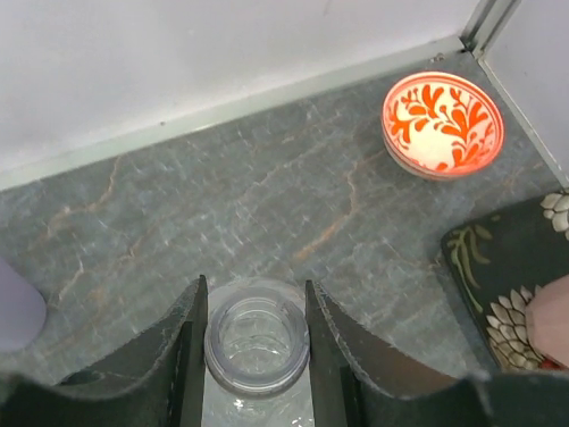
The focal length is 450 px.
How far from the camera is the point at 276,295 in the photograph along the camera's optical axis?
15.7 centimetres

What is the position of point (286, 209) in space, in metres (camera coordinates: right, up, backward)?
(0.002, 0.004, -0.441)

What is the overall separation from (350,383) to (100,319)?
36.3cm

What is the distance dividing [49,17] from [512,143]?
46.1cm

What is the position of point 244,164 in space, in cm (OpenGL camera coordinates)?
(-4.1, 5.0, -45.9)

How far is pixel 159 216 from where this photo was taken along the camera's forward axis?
42.9 centimetres

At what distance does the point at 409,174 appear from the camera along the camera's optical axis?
1.535 ft

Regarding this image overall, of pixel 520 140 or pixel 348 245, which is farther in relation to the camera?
pixel 520 140

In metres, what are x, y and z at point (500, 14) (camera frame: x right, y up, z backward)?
(0.249, 0.230, -0.530)

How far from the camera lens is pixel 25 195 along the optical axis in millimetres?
427

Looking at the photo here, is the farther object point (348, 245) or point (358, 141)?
point (358, 141)

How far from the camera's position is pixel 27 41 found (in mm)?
344

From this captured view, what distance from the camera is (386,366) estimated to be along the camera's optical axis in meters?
0.08

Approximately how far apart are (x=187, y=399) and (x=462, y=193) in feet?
1.40

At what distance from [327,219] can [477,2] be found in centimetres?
32.8

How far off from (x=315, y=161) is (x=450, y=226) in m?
0.15

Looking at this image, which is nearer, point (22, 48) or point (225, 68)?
point (22, 48)

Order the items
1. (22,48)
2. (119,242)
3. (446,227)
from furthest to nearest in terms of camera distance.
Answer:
(446,227) > (119,242) > (22,48)

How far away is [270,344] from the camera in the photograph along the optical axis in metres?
0.15

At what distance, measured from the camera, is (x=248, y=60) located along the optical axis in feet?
1.52

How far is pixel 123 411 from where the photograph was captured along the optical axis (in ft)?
0.17

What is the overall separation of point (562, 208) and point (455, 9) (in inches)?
10.17

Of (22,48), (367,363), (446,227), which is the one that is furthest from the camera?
(446,227)
